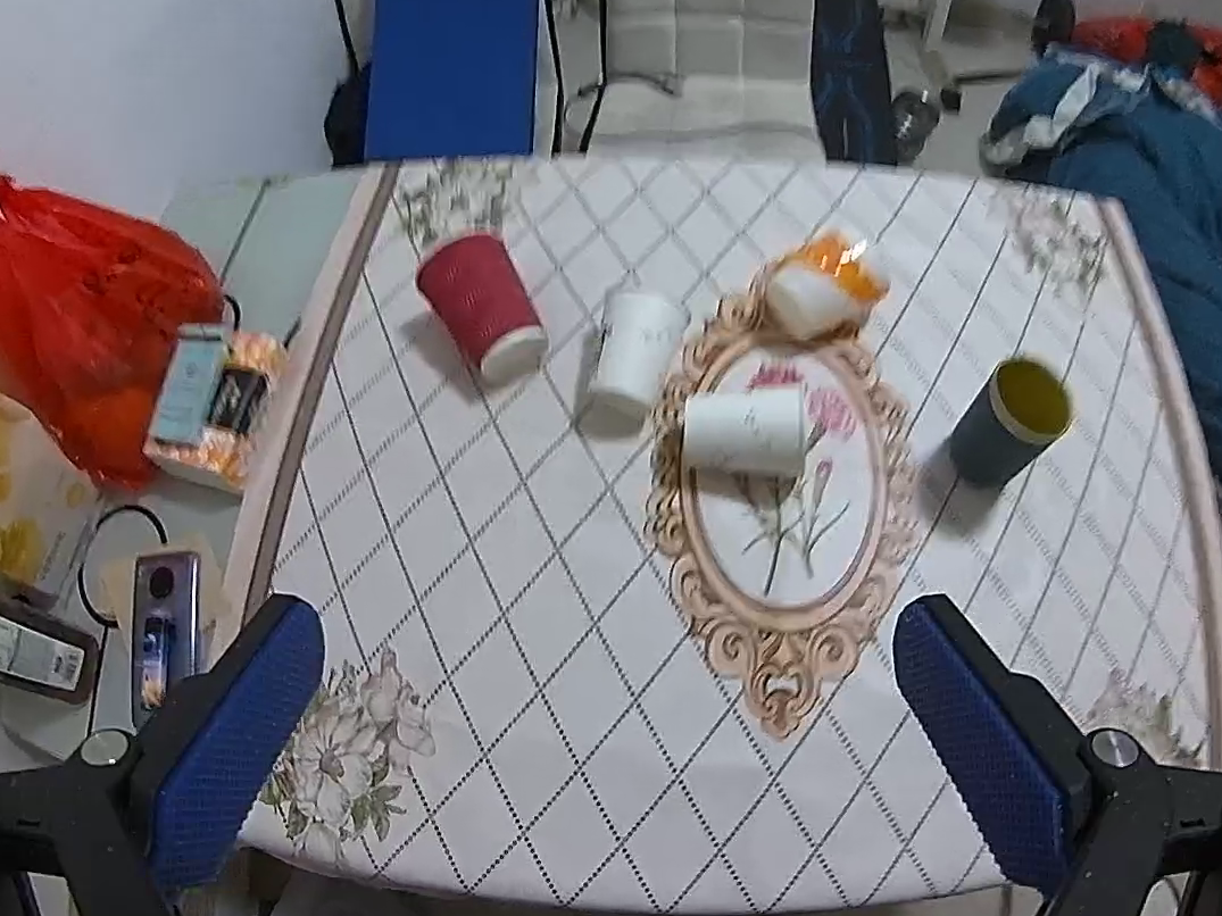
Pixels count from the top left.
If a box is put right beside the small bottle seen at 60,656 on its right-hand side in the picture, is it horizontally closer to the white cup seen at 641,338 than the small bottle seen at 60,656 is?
yes
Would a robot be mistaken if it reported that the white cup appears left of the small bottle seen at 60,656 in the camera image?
yes
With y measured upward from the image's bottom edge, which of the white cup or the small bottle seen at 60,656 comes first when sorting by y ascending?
the small bottle
